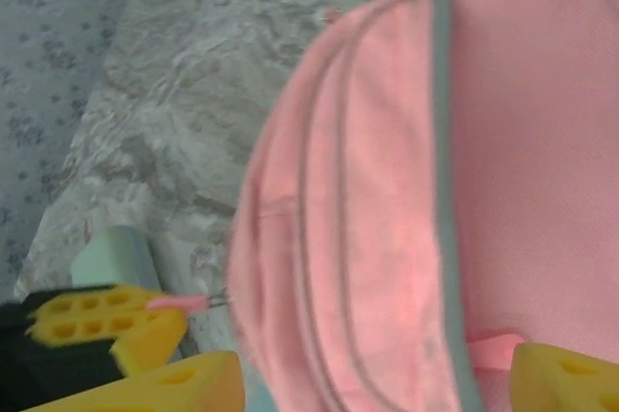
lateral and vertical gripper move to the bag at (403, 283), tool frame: right 1.5 cm, down 7.2 cm
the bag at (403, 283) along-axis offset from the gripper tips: 12.4 cm
